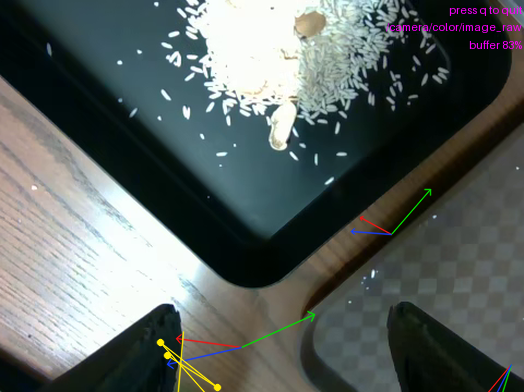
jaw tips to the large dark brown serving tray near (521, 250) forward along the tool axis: 5.0 in
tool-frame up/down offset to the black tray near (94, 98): up 1.3 in
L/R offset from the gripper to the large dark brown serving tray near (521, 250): right 6.4 in
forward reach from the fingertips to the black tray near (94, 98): 5.3 in
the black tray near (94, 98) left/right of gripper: left
